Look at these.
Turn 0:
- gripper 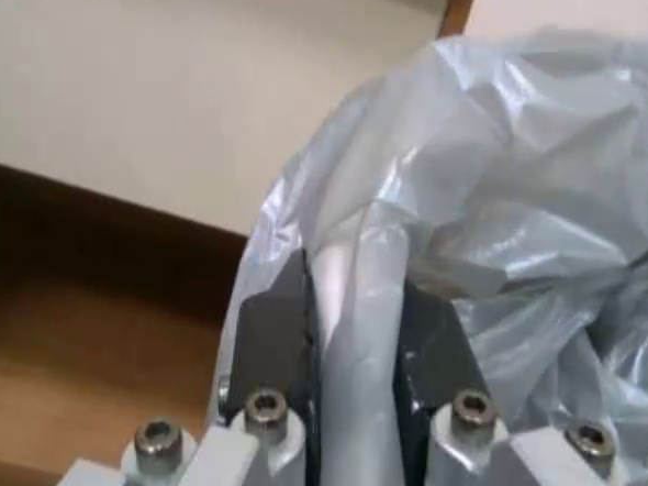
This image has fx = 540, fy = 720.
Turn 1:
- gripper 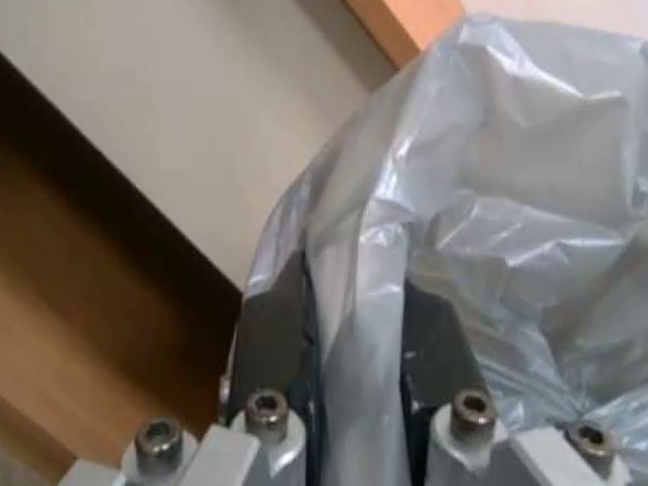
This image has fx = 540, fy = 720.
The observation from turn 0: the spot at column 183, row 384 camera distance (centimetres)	53.2
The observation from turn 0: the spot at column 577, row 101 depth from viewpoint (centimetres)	14.6
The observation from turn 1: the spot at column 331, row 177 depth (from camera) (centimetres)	14.4
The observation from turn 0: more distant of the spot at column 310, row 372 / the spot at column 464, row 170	spot at column 464, row 170
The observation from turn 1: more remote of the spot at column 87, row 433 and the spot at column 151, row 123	spot at column 87, row 433
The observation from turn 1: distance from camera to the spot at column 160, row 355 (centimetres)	55.3
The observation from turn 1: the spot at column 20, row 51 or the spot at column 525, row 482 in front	spot at column 525, row 482
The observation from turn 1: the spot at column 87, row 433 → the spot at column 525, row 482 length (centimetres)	45.4
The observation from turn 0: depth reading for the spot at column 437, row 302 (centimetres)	12.3
